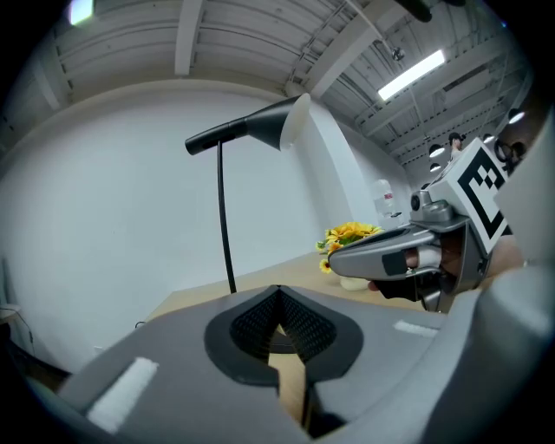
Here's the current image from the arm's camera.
point 163,154 to point 301,228 straight line (centimeters) = 115.8
point 245,102 to point 318,138 straight line (centimeters) = 85.6
point 353,190 to point 314,146 straight line (centimeters) = 56.3
point 301,228 minus point 256,241 depth (centimeters) = 16.8
